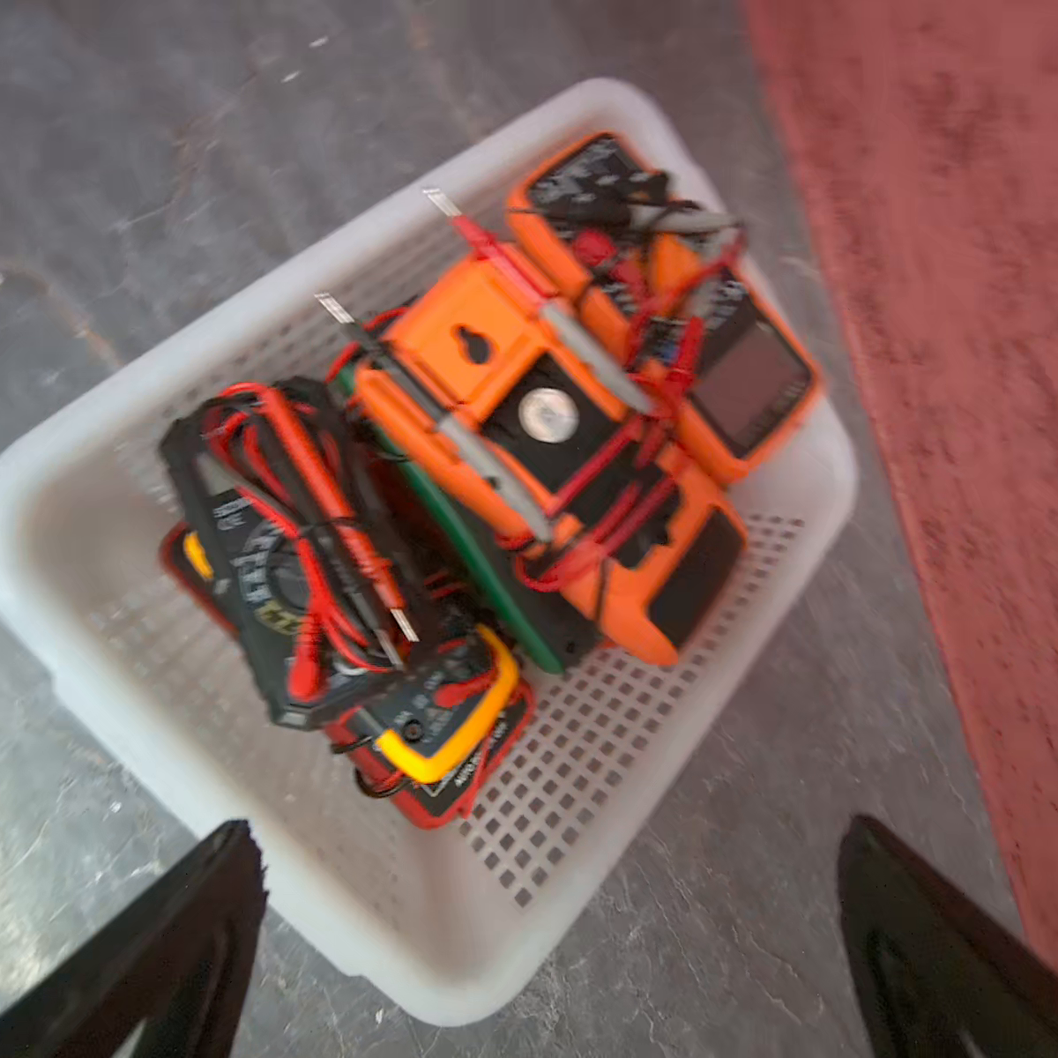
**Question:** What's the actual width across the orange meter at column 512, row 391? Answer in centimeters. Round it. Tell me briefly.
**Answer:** Roughly 7 cm.

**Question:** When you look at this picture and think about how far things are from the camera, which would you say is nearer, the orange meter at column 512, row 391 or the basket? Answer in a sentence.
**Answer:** The orange meter is closer.

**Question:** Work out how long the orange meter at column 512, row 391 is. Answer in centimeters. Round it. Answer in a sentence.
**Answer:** It comes to about 16 cm.

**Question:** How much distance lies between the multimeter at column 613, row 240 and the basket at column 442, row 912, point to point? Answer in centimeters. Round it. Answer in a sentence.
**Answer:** My estimate is 30 cm.

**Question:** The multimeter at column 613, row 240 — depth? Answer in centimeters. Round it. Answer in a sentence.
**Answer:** It's roughly 27 cm from the lens.

